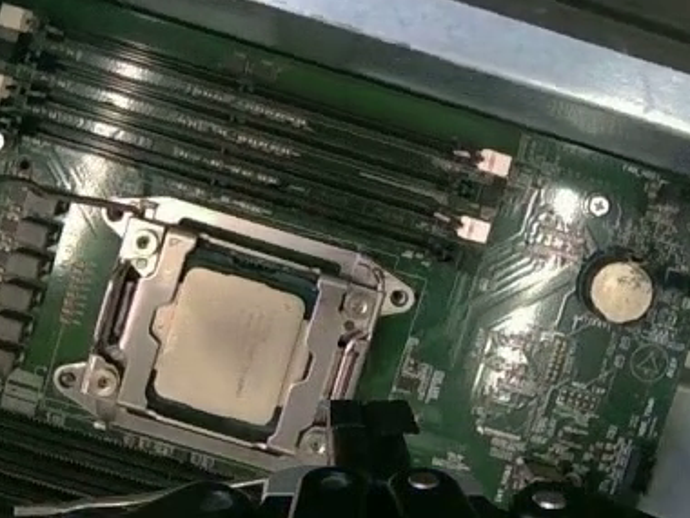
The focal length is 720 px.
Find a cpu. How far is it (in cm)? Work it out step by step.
Pixel: (229, 338)
Opposite edges: (202, 412), (243, 278)
Span in pixels = sqrt((243 - 202)^2 + (412 - 278)^2) = 140 px
True span ≈ 4.4 cm
Distance from the camera = focal length * true span / span in pixels = 720 * 4.4 / 140 = 22.6 cm
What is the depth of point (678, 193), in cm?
23.4
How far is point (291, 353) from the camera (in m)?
0.226
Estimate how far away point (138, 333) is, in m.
0.226
